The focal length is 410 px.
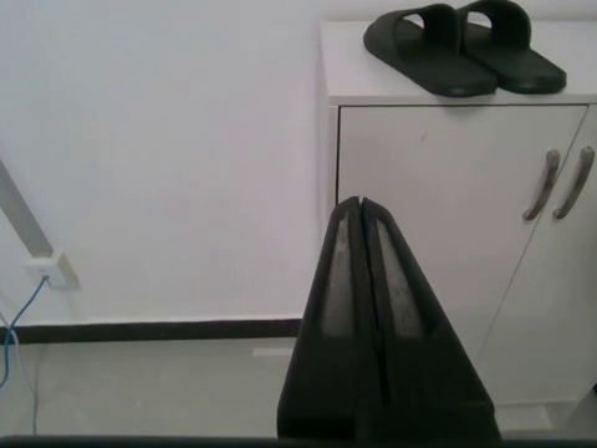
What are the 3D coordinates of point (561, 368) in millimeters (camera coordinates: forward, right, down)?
(733, 501, 277)

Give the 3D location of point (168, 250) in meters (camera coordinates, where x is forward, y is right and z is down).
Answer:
(0.901, -0.282, 0.058)

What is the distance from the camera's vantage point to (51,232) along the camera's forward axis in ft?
2.832

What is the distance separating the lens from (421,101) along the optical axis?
385 millimetres

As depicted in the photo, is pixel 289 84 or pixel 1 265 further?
pixel 1 265

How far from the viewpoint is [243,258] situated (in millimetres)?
917

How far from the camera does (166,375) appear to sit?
3.352 ft

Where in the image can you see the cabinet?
[453, 213]

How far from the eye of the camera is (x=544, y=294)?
58.3 centimetres

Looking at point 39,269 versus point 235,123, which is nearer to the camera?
point 235,123

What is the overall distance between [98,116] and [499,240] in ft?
2.171

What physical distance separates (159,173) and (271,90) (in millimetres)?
268

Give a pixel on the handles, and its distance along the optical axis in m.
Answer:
(547, 187), 0.444 m

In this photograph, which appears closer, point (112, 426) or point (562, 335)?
point (562, 335)

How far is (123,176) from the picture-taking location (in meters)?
0.782

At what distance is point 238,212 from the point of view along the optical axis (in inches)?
32.91

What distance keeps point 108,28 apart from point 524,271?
0.704 meters

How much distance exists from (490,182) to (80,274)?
877 mm

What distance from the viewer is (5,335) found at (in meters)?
1.063
